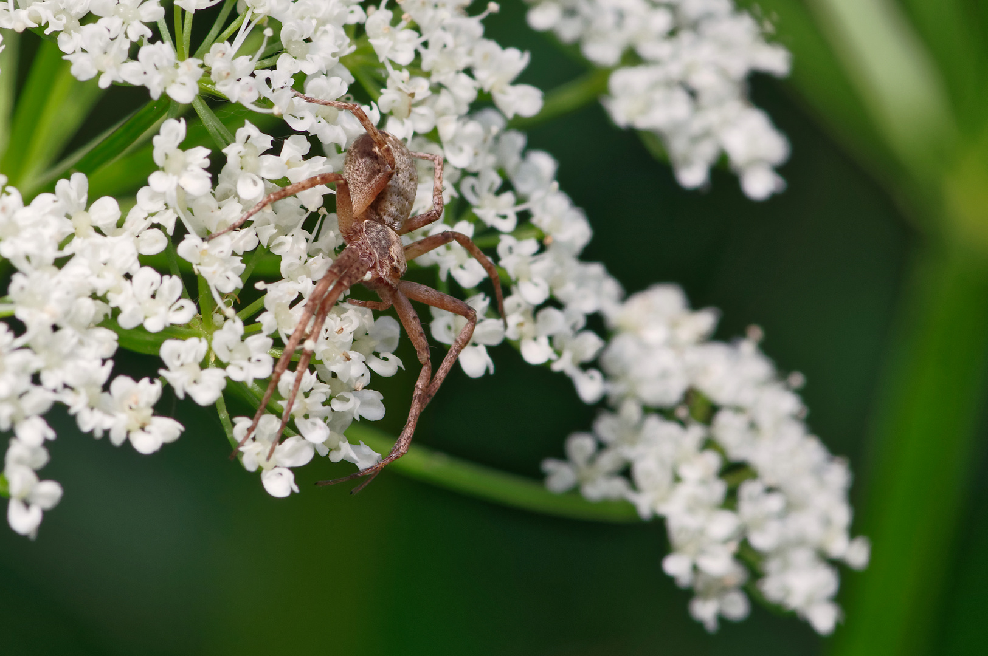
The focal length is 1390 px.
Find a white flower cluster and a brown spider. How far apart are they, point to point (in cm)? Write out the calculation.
White flower cluster: pixel (715, 463), depth ≈ 8.4 cm
Brown spider: pixel (374, 263), depth ≈ 6.9 cm
Difference in the image plane ≈ 2.2 cm
Depth difference = 8.4 - 6.9 = 1.5 cm
Distance = √(difference in the image plane² + depth difference²) = √(2.2² + 1.5²) = 2.7 cm
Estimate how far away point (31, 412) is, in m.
0.060
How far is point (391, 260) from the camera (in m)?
0.069
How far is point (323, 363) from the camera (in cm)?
6.7
